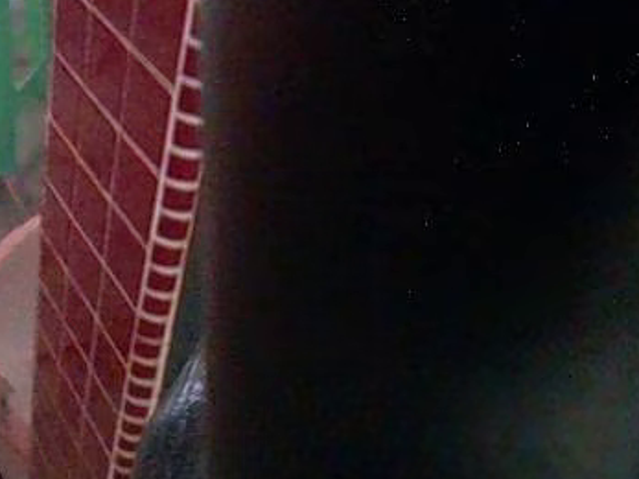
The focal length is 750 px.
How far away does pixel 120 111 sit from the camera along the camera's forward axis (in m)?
0.374

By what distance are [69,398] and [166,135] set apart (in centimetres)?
29.2

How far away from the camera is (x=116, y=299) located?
439 mm

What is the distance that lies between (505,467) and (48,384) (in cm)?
57.9

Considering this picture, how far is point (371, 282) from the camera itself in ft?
0.178

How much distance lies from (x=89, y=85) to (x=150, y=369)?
16.5cm

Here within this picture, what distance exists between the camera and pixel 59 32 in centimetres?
40.1

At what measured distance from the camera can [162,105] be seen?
343mm

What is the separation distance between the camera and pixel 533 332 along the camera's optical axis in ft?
0.178

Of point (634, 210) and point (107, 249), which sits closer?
point (634, 210)

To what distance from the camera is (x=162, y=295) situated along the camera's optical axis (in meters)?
0.398

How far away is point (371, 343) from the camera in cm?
5.6

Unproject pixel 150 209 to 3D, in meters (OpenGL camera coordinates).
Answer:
(-0.087, 0.016, -0.380)

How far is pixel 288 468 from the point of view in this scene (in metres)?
0.062

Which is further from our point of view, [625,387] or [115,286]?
[115,286]

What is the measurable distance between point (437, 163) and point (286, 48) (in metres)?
0.013

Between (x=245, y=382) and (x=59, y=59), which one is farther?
(x=59, y=59)

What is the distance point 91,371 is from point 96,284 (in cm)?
8.0

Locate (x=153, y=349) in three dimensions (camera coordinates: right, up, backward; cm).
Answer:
(-9.5, -6.2, -42.4)

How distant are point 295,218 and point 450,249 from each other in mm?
11

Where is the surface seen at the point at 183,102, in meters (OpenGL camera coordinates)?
(-0.061, 0.061, -0.329)
